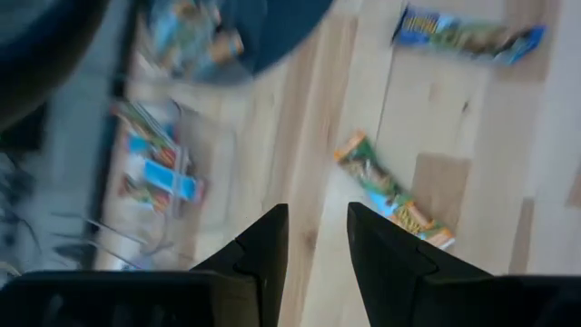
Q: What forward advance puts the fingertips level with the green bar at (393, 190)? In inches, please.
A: Around 6.5 inches forward.
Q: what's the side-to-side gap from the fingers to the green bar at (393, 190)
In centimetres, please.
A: Close to 8.8 centimetres right.
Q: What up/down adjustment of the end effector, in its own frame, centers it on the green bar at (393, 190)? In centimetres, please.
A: The gripper should go 6.4 centimetres down.
